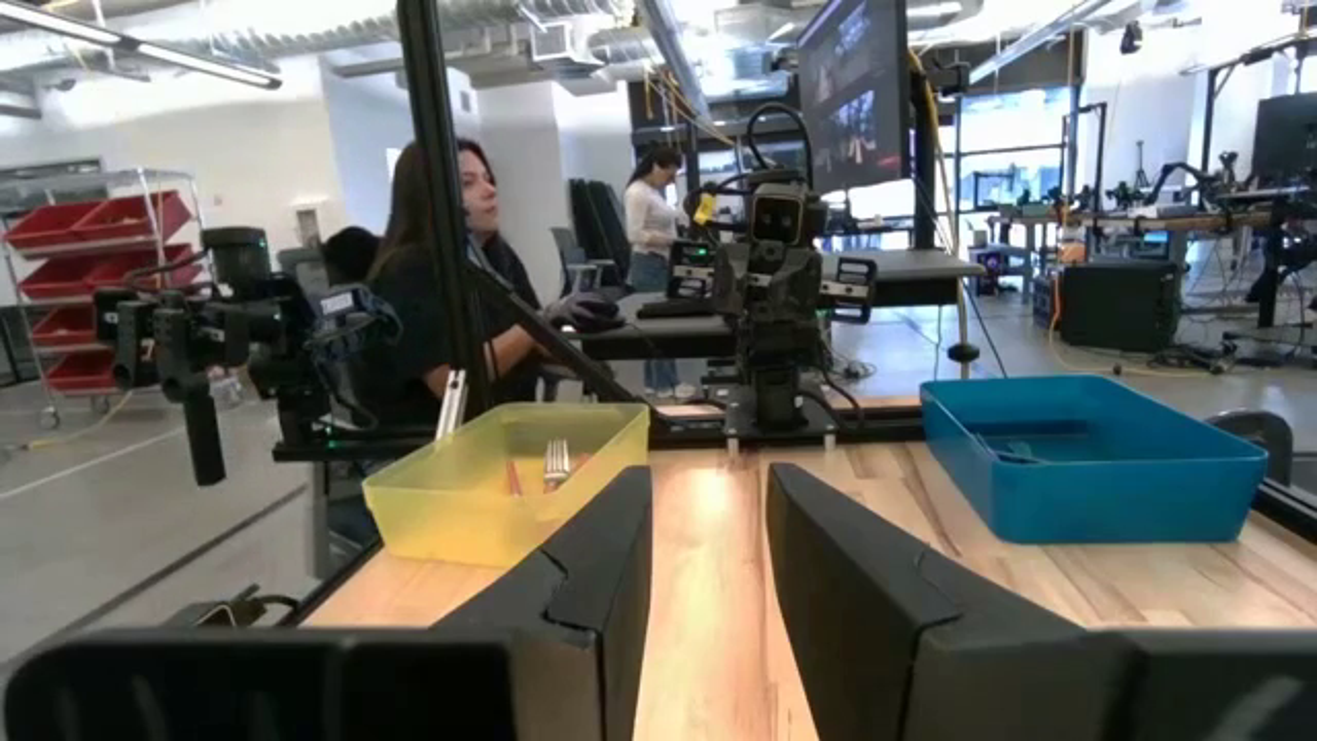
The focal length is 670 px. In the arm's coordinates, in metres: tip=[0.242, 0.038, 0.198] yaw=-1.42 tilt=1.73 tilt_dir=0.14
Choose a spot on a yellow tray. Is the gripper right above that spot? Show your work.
Yellow tray: at (494, 505)
Where the gripper would land: below the picture
Gap right in the picture ≈ -0.144 m
Gap up in the picture ≈ 0.389 m
Picture right, in the arm's axes = (cos(yaw), sin(yaw)) = (cos(-1.42), sin(-1.42)) = (0.150, -0.989)
Picture up, in the arm's axes = (-sin(yaw), cos(yaw)) = (0.989, 0.150)
Move = gap right × picture right + gap up × picture up = -0.144 × (0.150, -0.989) + 0.389 × (0.989, 0.150) = (0.363, 0.201) m
New position = tip + move = (0.242, 0.038) + (0.363, 0.201) = (0.605, 0.239) m
Distance to move = √(0.363² + 0.201²) = 0.415 m
Lined up (within 0.02 m)? 0.415 ≥ 0.02, so no
